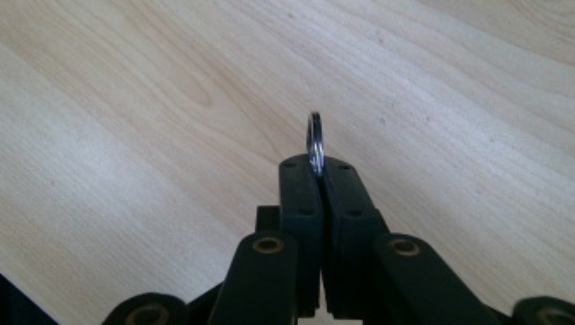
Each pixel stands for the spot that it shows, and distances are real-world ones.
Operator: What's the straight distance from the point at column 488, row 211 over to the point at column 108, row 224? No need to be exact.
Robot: Around 188 mm, point to point.
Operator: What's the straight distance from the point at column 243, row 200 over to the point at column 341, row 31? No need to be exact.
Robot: Around 99 mm, point to point.
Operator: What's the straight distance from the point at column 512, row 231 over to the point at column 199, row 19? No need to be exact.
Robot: Around 189 mm, point to point.
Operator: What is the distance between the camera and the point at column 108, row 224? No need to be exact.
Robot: It's 185 mm away.
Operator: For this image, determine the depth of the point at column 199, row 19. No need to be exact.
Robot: I'd say 194 mm.
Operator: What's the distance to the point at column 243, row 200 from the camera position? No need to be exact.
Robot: It's 185 mm away.
